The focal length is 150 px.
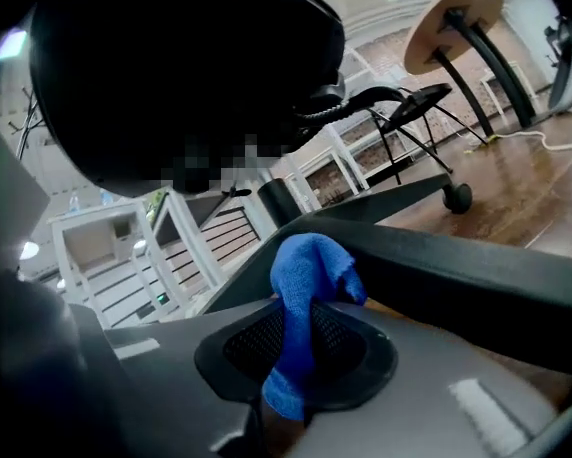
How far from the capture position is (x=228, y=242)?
2771mm

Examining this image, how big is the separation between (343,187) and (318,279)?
2.643 metres

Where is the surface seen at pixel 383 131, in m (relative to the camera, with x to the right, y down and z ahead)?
(0.597, -0.607, 0.723)

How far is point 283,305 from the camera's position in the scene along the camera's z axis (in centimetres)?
9.8

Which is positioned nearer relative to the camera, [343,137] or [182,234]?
[182,234]

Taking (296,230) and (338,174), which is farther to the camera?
(338,174)

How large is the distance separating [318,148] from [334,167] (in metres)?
0.467

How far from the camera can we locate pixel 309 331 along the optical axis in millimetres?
94

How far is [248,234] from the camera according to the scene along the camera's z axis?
3.232m

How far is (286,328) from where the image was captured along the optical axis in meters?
0.096

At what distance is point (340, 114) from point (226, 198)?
160.3cm

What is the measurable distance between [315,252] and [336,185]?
265.3cm

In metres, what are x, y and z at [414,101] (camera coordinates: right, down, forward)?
(0.596, -0.605, 0.427)

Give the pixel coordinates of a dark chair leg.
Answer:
(495,293)

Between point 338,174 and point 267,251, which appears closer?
point 267,251

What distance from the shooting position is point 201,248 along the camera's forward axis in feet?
2.792

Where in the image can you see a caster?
(459, 197)

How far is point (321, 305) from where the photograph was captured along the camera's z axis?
0.092 m

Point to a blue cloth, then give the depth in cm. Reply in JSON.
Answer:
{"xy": [311, 267], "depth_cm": 10.3}

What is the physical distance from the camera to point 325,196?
263.1 centimetres
